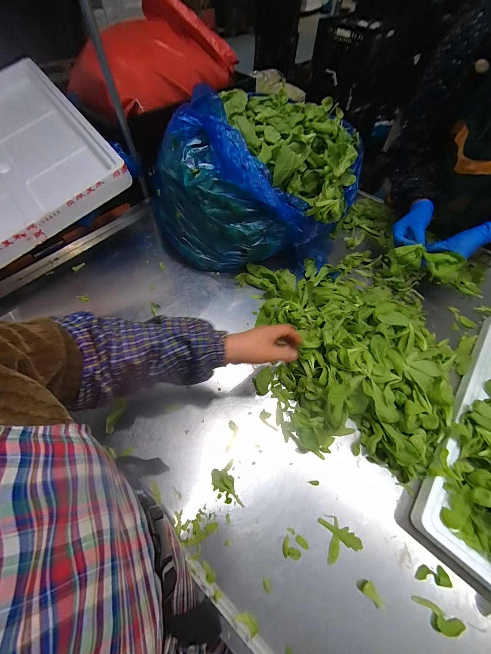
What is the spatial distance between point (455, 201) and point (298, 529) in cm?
79.1

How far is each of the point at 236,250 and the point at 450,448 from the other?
1.908ft

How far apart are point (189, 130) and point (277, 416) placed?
622 mm

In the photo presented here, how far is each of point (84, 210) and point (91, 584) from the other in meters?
0.626

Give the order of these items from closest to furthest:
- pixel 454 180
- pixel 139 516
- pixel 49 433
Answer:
pixel 49 433 < pixel 139 516 < pixel 454 180

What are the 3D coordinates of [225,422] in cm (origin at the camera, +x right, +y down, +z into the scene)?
(-3.8, 18.5, 48.6)

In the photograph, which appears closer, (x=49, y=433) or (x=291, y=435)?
(x=49, y=433)

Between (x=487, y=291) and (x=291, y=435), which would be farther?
(x=487, y=291)

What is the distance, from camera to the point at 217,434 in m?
0.473

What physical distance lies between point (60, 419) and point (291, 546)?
1.262 feet

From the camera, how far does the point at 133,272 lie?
697 mm

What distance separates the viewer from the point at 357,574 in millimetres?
377

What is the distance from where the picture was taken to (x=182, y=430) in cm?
47.3

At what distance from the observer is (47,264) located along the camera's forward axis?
68.0 cm

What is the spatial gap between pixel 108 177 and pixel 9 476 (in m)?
0.581

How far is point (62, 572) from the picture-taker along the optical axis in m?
0.164

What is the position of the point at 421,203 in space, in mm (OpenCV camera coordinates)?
(417, -294, 596)

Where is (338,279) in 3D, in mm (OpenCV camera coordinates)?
(238, -121, 643)

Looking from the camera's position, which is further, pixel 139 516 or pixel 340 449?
pixel 340 449

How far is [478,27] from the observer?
17.20 inches

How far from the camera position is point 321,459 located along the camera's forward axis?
0.458m

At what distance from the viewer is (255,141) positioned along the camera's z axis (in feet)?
1.831

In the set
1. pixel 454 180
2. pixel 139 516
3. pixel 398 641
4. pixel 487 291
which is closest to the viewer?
pixel 139 516
